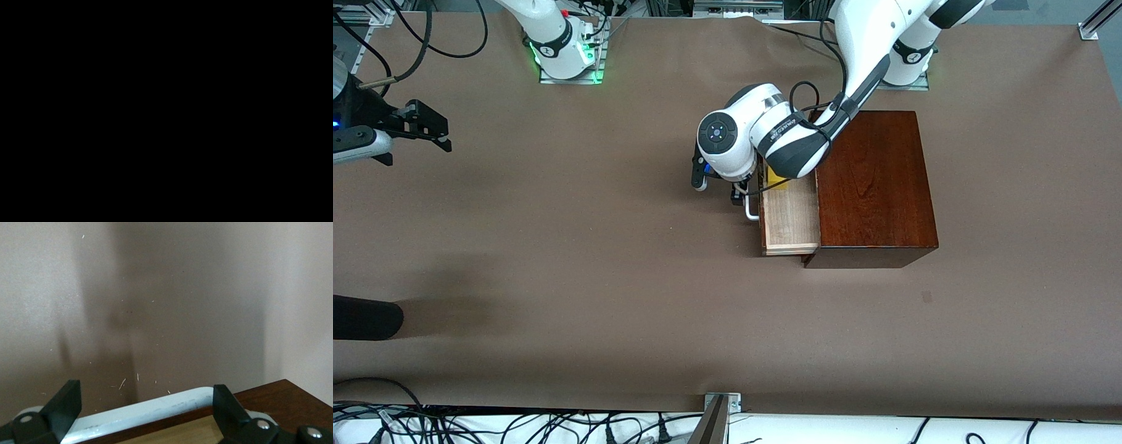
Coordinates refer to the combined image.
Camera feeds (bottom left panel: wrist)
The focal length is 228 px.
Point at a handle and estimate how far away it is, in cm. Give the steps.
Location: (144, 411)
Edges: (67, 433), (212, 393)
Apparent span = sqrt((212 - 67)^2 + (433 - 393)^2) = 150 px
Actual span ≈ 8.9 cm
Depth = focal length * actual span / apparent span = 228 * 8.9 / 150 = 13.5 cm
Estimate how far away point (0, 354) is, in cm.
24.5
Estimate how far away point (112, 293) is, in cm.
25.8
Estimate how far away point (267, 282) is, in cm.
30.1
